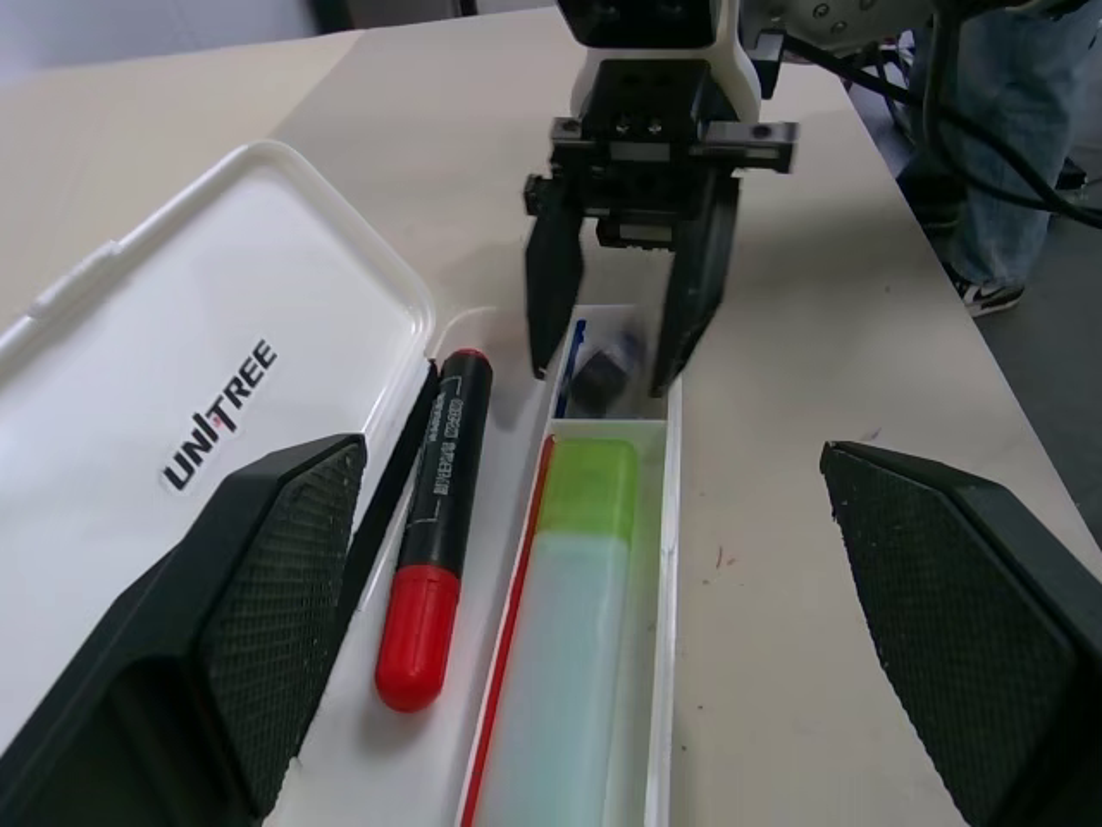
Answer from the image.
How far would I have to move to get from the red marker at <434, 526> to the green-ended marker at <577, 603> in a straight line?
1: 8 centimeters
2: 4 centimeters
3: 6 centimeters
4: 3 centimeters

2

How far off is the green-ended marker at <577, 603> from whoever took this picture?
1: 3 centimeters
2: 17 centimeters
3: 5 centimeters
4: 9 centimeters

2

